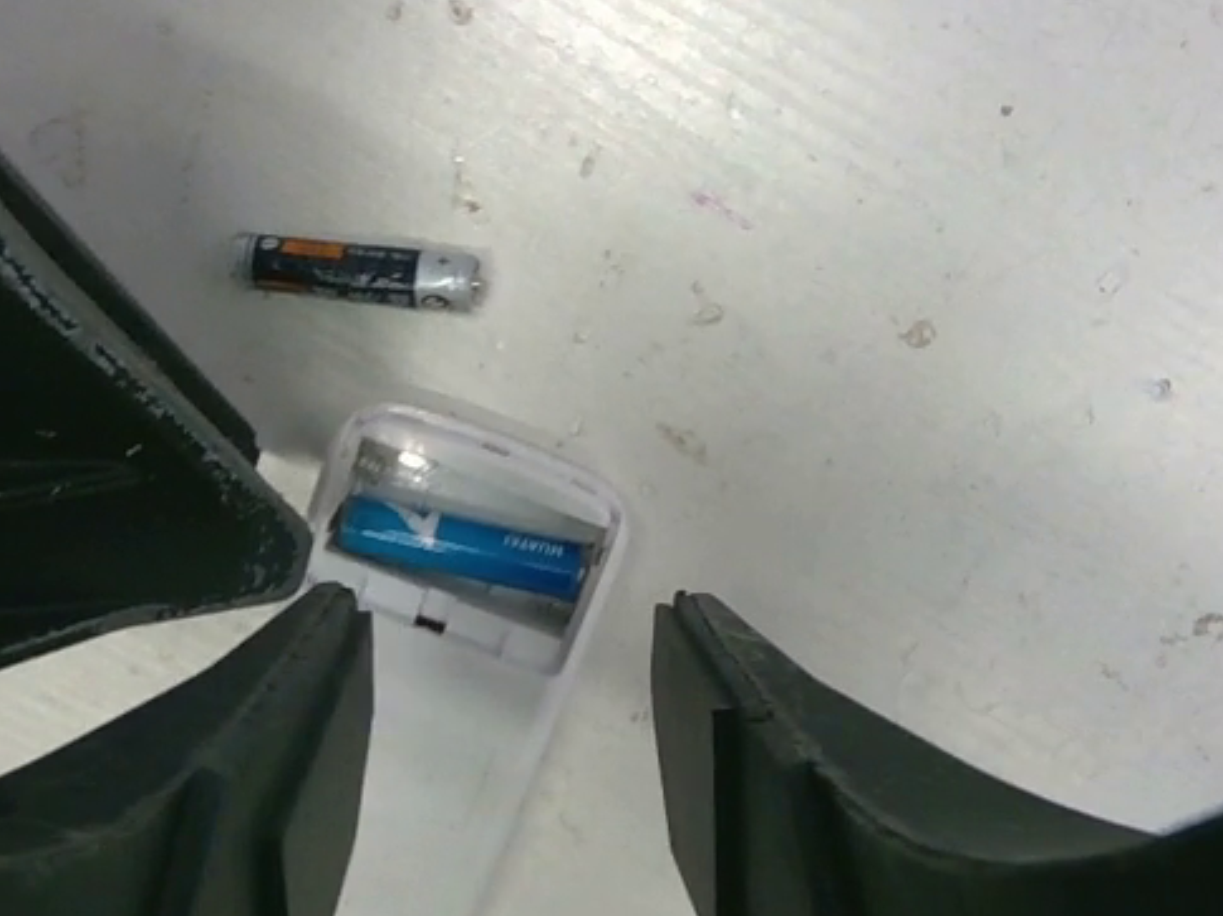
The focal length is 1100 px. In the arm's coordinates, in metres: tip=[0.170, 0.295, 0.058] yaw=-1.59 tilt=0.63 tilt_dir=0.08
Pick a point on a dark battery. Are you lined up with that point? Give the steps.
Dark battery: at (409, 276)
Where the gripper would land if lowered straight down: (535, 497)
Offset right in the picture: about -0.021 m
Offset up in the picture: about 0.041 m
Picture right, in the arm's axes = (cos(yaw), sin(yaw)) = (cos(-1.59), sin(-1.59)) = (-0.019, -1.000)
Picture up, in the arm's axes = (-sin(yaw), cos(yaw)) = (1.000, -0.019)
Move = offset right * picture right + offset up * picture up = -0.021 * (-0.019, -1.000) + 0.041 * (1.000, -0.019) = (0.041, 0.020) m
Target = tip + move = (0.170, 0.295) + (0.041, 0.020) = (0.211, 0.315) m
Distance to move = sqrt(0.041^2 + 0.020^2) = 0.046 m
Lined up (within 0.02 m)? 0.046 >= 0.02, so no
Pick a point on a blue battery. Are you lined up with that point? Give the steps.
Blue battery: at (409, 536)
Where the gripper would land if lowered straight down: (535, 497)
Offset right in the picture: about -0.021 m
Offset up in the picture: about -0.005 m
Picture right, in the arm's axes = (cos(yaw), sin(yaw)) = (cos(-1.59), sin(-1.59)) = (-0.019, -1.000)
Picture up, in the arm's axes = (-sin(yaw), cos(yaw)) = (1.000, -0.019)
Move = offset right * picture right + offset up * picture up = -0.021 * (-0.019, -1.000) + (-0.005) * (1.000, -0.019) = (-0.005, 0.021) m
Target = tip + move = (0.170, 0.295) + (-0.005, 0.021) = (0.165, 0.316) m
Distance to move = sqrt((-0.005)^2 + 0.021^2) = 0.022 m
Lined up (within 0.02 m)? 0.022 >= 0.02, so no
